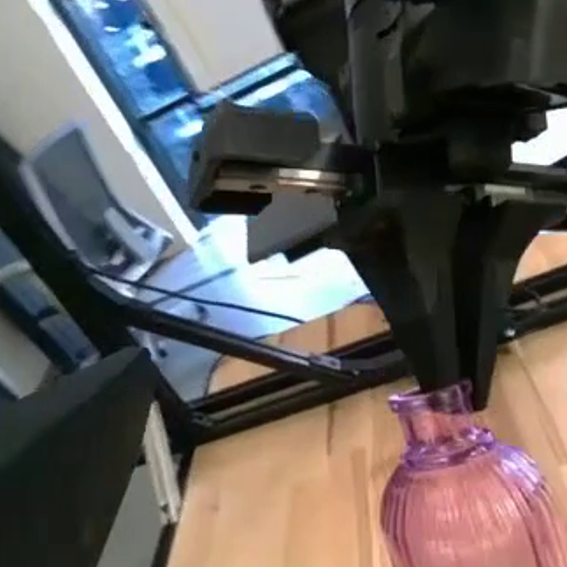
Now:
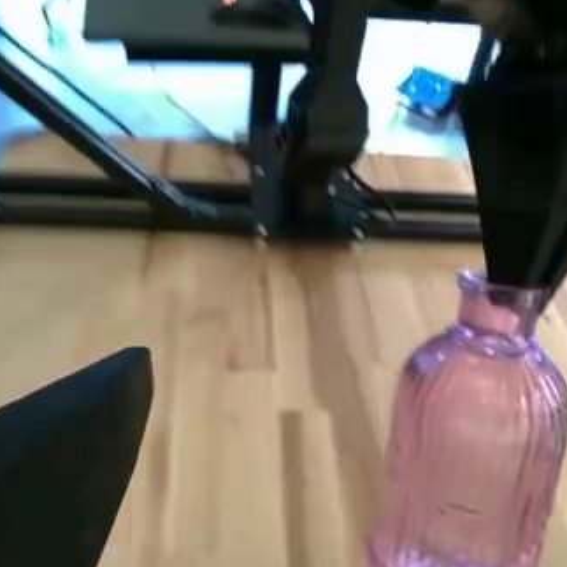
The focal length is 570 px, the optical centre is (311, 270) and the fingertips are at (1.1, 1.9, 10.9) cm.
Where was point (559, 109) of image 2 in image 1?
[389, 227]
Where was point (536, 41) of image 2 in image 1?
[350, 188]
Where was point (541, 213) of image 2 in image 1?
[423, 318]
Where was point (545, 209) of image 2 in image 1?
[423, 314]
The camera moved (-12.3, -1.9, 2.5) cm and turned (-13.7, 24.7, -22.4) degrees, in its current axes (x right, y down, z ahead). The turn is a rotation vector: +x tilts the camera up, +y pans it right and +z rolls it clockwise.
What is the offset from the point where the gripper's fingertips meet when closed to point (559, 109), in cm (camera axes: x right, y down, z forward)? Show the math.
Same point in image 1: (389, 227)
Lens distortion: small
Without the rotation = (389, 227) rotated by (13.7, -24.7, 22.4) degrees = (181, 69)
Shift in x = 181 - 559 = -378 px
Pixels from centre = 181 - 311 = -130 px
Depth = (focal length * move right - pixels from centre * move ahead) / shift = (570 * (-12.3) - (-130) * 2.5) / (-378) = (-7011 - (-325)) / (-378) = -6686 / (-378) = 17.7 cm
Right of the camera = (x - centre x) * depth / focal length = (559 - 311) * 17.7 / 570 = 7.7 cm
Down from the camera = (y - centre y) * depth / focal length = (109 - 270) * 17.7 / 570 = -5.0 cm
From the fingertips = (right, down, depth) - fingertips = (7.7, -5.0, 17.7) - (1.1, 1.9, 10.9) = (6.6, -6.9, 6.8) cm
Would the fingertips close on that exact spot? no
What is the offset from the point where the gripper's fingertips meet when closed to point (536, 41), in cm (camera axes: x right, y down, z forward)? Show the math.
Same point in image 1: (350, 188)
Lens distortion: small
Without the rotation = (350, 188) rotated by (13.7, -24.7, 22.4) degrees = (157, 6)
Shift in x = 157 - 536 = -379 px
Pixels from centre = 157 - 311 = -154 px
Depth = (focal length * move right - pixels from centre * move ahead) / shift = (570 * (-12.3) - (-154) * 2.5) / (-379) = (-7011 - (-385)) / (-379) = -6626 / (-379) = 17.5 cm
Right of the camera = (x - centre x) * depth / focal length = (536 - 311) * 17.5 / 570 = 6.9 cm
Down from the camera = (y - centre y) * depth / focal length = (41 - 270) * 17.5 / 570 = -7.0 cm
From the fingertips = (right, down, depth) - fingertips = (6.9, -7.0, 17.5) - (1.1, 1.9, 10.9) = (5.8, -8.9, 6.6) cm
Would the fingertips close on that exact spot? no
